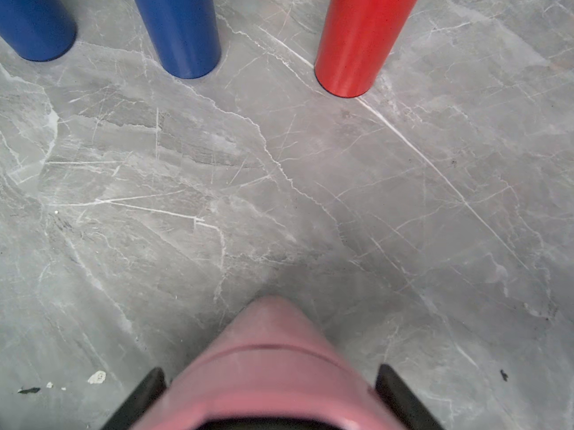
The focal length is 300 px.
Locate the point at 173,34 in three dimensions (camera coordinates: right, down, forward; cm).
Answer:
(-9.3, -13.8, 23.5)

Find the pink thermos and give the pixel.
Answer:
[264, 337]

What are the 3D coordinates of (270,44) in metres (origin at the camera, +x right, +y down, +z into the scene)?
(-0.018, -0.159, 0.297)

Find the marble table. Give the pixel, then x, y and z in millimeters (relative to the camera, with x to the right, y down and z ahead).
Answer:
(421, 230), at (116, 13, 272)

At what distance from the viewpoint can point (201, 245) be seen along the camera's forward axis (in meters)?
0.24

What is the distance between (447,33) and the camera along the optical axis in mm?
327

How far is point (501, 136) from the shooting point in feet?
1.00

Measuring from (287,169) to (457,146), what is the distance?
162 millimetres

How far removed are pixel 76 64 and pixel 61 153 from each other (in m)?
0.09

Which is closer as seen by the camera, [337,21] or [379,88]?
[337,21]

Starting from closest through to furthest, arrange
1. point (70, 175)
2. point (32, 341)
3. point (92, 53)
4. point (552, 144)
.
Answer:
point (32, 341) → point (70, 175) → point (92, 53) → point (552, 144)

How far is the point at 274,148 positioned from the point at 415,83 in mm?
155

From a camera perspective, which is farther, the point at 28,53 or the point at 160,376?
the point at 28,53

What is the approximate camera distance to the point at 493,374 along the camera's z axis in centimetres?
25.3

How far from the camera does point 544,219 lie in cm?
29.1

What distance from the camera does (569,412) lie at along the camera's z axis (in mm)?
254

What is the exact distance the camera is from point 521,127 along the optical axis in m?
0.31

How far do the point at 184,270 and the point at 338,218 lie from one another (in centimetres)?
13.6

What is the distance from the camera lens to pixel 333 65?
0.27 metres
